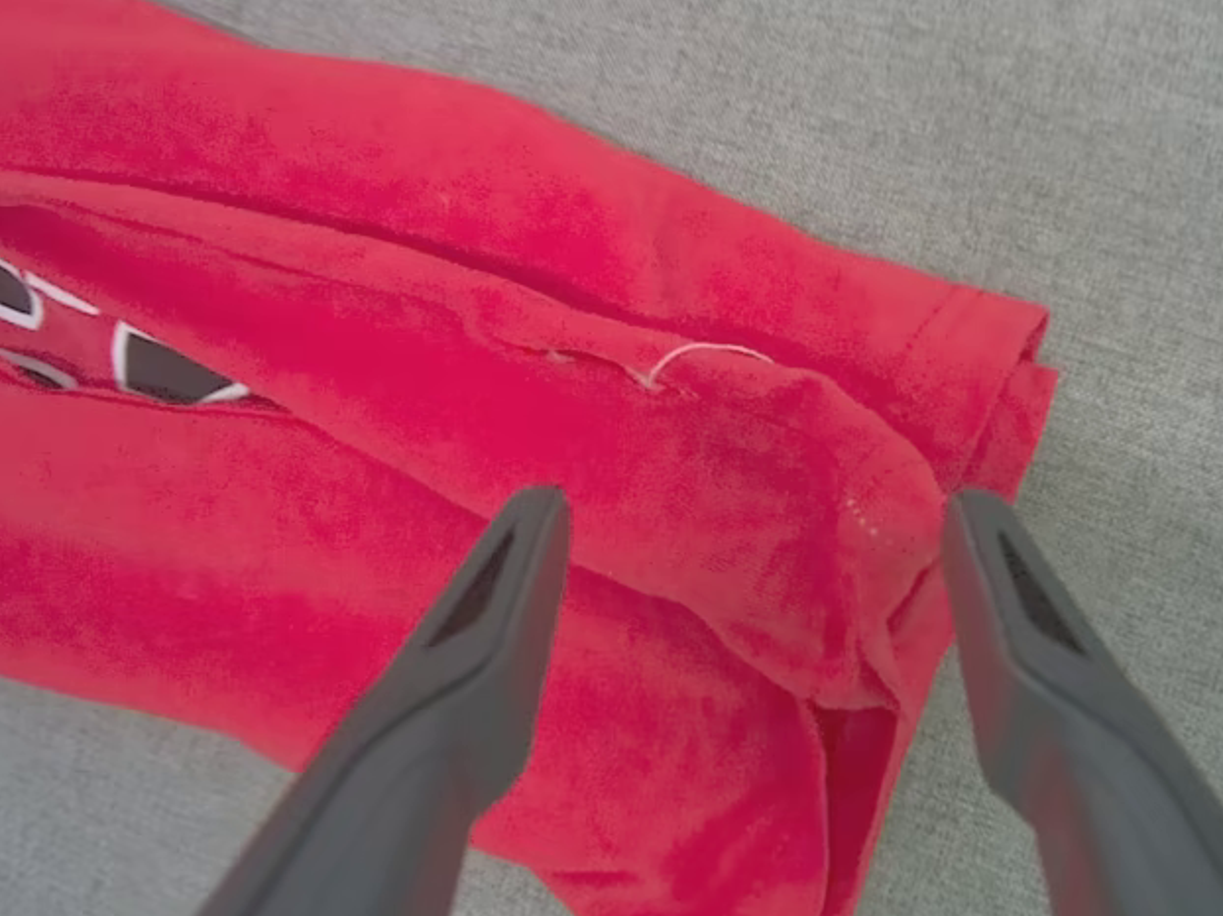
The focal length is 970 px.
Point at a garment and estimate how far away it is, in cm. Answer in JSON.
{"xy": [109, 311], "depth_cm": 18.5}
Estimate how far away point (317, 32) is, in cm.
20.7
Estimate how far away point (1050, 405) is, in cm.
17.9
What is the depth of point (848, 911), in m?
0.16
